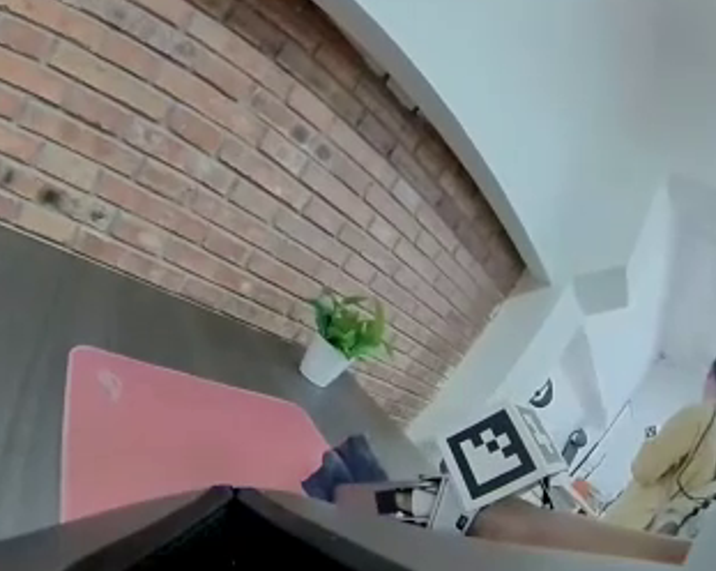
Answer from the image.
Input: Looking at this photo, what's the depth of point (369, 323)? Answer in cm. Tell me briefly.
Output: From the lens, point (369, 323) is about 79.3 cm away.
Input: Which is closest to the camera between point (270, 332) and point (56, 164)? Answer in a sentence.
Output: Of the two, point (270, 332) and point (56, 164), the one nearest the camera is point (56, 164).
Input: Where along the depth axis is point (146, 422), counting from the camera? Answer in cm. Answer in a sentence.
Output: Relative to the camera, point (146, 422) sits at a depth of 29.3 cm.
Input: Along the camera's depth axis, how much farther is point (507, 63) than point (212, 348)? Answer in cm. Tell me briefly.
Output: Relative to point (212, 348), point (507, 63) is further back by 27.0 cm.
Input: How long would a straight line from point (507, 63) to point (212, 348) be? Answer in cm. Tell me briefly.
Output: The Euclidean distance from point (507, 63) to point (212, 348) measures 97.8 cm.
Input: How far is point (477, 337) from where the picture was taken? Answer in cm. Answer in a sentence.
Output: In this image, the depth of point (477, 337) is roughly 151.9 cm.
